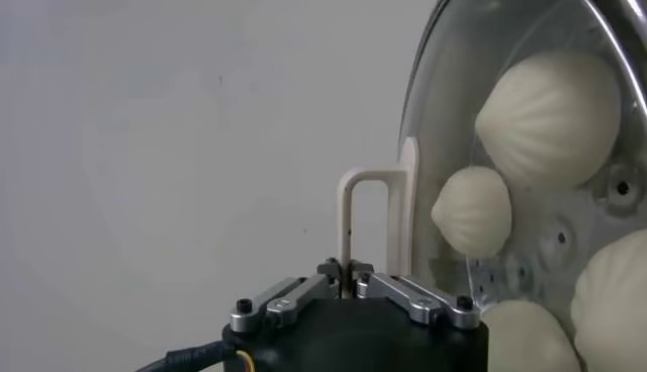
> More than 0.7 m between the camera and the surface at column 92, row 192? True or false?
False.
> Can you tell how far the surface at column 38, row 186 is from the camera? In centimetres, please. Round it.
50 cm.
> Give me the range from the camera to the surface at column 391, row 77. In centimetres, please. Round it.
50 cm.
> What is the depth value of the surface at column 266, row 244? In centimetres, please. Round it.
53 cm.
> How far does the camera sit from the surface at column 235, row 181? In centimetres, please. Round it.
51 cm.
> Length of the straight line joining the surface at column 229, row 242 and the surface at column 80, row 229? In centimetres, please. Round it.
23 cm.
